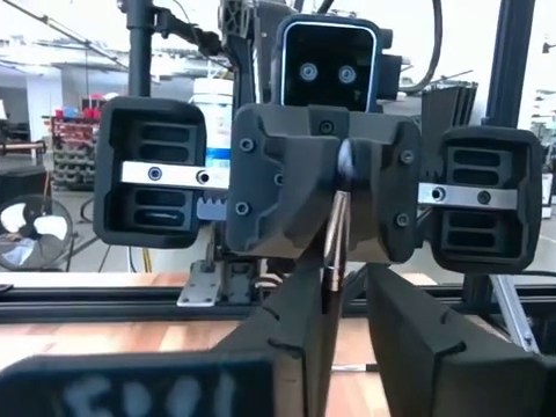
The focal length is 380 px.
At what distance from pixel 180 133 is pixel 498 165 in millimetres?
148

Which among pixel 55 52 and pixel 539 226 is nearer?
pixel 539 226

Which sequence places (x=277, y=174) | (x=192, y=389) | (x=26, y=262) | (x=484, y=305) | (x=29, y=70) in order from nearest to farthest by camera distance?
(x=192, y=389)
(x=277, y=174)
(x=484, y=305)
(x=26, y=262)
(x=29, y=70)

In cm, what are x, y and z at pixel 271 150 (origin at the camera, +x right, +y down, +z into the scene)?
(-0.2, -2.3, 14.7)

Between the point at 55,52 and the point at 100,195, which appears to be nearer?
the point at 100,195

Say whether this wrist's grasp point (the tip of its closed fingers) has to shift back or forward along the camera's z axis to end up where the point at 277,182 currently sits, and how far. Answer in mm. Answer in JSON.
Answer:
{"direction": "forward", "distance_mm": 42}

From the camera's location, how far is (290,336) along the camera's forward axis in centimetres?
6.4

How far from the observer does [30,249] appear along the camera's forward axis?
2667 mm

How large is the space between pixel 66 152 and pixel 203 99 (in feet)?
15.065

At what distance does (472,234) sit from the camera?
167 mm

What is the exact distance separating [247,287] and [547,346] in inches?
18.06

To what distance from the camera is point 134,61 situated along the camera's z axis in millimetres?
860

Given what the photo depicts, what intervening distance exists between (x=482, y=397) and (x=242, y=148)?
0.121m

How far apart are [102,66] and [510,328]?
5.130m

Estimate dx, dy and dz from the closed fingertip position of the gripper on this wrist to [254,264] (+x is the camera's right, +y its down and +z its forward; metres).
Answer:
(-0.052, 0.058, 0.420)

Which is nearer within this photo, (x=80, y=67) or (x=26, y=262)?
(x=26, y=262)

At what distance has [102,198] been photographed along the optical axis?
16.3 centimetres

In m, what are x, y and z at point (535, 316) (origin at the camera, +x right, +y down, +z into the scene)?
(0.391, 0.165, 0.529)

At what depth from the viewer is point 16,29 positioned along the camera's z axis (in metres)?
4.311

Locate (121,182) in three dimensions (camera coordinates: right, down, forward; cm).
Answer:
(-6.7, -1.1, 16.8)

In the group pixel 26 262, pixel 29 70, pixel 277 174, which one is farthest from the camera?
pixel 29 70

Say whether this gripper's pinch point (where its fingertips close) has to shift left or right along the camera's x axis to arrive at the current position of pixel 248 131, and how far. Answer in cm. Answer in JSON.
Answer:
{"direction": "left", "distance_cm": 3.2}

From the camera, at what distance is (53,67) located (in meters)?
4.541

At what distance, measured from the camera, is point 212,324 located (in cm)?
50.1

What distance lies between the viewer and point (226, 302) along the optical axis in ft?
1.708

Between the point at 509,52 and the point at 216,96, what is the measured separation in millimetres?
533

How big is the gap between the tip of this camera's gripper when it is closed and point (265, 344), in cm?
5.2
